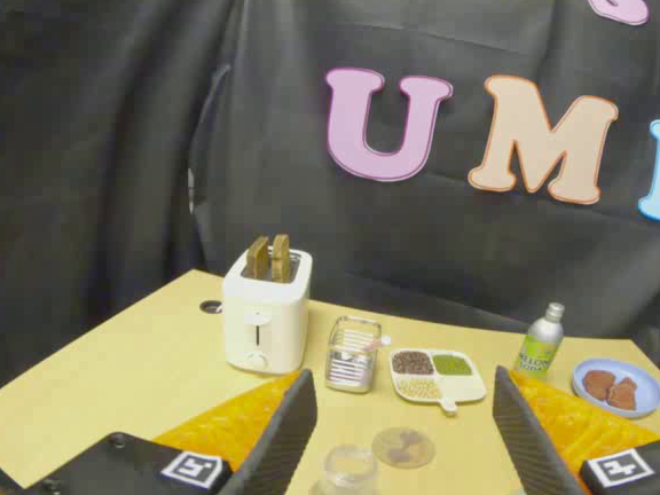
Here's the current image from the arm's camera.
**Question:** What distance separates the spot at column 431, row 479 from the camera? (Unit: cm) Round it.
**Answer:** The camera is 37 cm from the spot at column 431, row 479.

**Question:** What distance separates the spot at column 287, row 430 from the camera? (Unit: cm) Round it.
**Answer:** The camera is 11 cm from the spot at column 287, row 430.

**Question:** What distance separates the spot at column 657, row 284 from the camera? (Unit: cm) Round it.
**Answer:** The camera is 70 cm from the spot at column 657, row 284.

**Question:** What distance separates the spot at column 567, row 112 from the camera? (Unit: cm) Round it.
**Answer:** The camera is 70 cm from the spot at column 567, row 112.

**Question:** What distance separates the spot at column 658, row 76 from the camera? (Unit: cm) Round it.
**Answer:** The camera is 60 cm from the spot at column 658, row 76.

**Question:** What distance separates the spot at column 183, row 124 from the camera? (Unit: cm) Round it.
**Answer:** The camera is 83 cm from the spot at column 183, row 124.

